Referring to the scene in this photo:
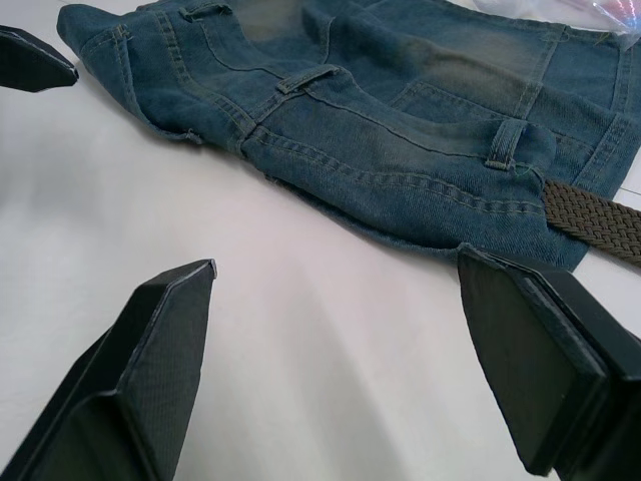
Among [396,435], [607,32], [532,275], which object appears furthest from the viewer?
[607,32]

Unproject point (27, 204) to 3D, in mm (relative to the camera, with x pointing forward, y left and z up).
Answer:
(260, 200, 19)

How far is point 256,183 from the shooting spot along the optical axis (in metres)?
0.270

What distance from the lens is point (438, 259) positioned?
22.4 cm

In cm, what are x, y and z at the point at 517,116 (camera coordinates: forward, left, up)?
(30.3, -15.5, 9.2)

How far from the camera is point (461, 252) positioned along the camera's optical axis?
0.335 feet

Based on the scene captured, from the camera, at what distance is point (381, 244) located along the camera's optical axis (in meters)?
0.232

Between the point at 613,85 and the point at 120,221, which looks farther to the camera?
the point at 613,85

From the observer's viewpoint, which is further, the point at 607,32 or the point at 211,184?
the point at 607,32

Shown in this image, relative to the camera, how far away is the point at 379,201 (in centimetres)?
23.7

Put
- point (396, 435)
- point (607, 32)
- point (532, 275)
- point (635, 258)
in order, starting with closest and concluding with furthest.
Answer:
point (532, 275)
point (396, 435)
point (635, 258)
point (607, 32)

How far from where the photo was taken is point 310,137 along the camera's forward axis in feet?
0.919

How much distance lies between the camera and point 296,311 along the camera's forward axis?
0.204 meters

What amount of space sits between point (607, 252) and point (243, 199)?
0.734ft

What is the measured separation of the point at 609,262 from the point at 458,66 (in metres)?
0.226

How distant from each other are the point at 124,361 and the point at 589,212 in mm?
261

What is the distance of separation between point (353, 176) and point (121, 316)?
0.660 feet

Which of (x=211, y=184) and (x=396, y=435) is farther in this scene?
(x=211, y=184)

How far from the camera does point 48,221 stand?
0.249 meters

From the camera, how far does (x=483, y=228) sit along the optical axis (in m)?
0.217

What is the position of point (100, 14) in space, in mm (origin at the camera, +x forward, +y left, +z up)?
(327, 188, 187)

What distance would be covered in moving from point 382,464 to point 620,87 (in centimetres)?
36.8

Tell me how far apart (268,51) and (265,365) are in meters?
0.306
